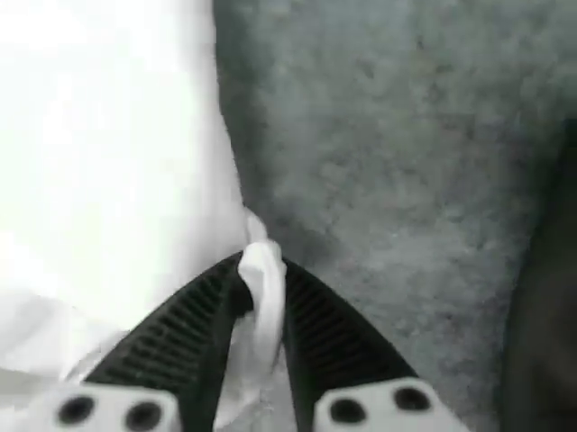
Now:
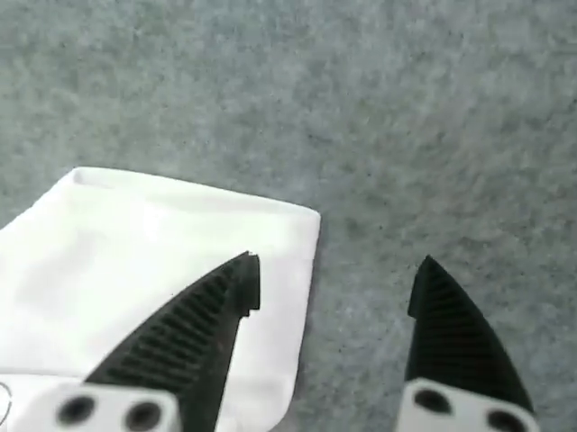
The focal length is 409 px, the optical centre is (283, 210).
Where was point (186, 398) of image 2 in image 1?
on the gripper
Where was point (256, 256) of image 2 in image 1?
moved
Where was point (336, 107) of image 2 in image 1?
out of view
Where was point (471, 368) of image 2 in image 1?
on the gripper
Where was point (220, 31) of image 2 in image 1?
out of view
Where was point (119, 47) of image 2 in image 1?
out of view
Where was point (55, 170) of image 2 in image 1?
out of view
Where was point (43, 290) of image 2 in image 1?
out of view
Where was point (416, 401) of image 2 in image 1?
on the gripper
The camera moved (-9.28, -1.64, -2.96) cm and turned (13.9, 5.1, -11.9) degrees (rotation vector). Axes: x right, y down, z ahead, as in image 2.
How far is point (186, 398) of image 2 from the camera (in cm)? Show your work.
Same point in image 1: it moves with the camera, so can't triangulate
Depth by eye ≈ 7.7 cm
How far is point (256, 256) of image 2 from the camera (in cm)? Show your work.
Same point in image 1: it moved, so can't triangulate
Depth by eye ≈ 12.2 cm
